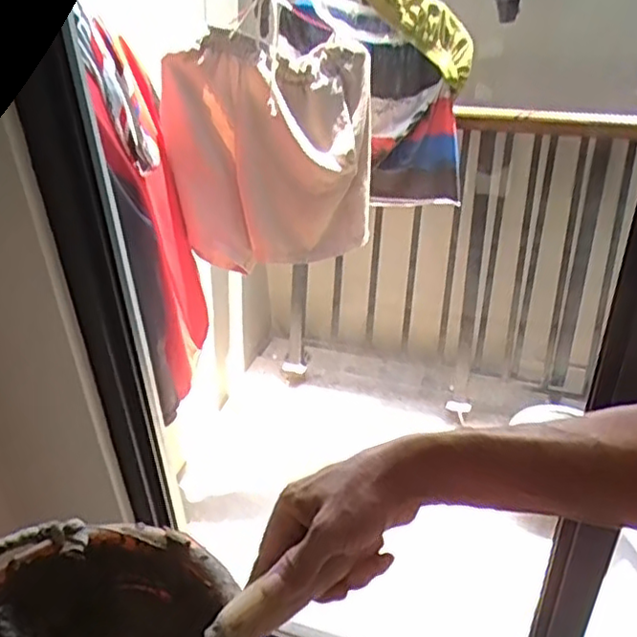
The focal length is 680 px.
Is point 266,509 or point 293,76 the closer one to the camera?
point 293,76

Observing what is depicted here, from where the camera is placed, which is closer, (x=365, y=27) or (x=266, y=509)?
(x=365, y=27)

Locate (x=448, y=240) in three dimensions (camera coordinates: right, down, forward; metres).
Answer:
(0.296, -0.178, 1.552)

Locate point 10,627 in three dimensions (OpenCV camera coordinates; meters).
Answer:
(-0.239, 0.241, 0.528)

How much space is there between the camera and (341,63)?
113.8 centimetres

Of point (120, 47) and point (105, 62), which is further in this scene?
point (120, 47)

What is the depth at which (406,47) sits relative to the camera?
3.835 ft

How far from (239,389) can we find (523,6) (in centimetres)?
133.2

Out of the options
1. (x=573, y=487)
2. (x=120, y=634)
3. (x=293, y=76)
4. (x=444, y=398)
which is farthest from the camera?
(x=444, y=398)

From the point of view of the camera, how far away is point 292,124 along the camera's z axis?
1200 millimetres

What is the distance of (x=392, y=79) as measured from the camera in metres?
1.258

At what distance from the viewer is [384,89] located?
51.16 inches

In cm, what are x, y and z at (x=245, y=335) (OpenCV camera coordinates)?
(-22.0, 5.0, 204.1)

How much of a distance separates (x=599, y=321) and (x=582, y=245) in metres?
0.333

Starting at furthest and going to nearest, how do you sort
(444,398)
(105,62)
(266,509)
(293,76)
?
(444,398) > (266,509) > (293,76) > (105,62)

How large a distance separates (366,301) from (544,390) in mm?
562

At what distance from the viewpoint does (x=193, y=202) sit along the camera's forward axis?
1302mm

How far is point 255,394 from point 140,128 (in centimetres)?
113.1

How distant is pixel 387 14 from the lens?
1.147 meters

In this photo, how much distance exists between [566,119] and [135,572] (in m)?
1.361

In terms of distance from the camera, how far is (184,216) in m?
1.318

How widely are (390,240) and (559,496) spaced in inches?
48.25

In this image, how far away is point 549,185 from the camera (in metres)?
1.262
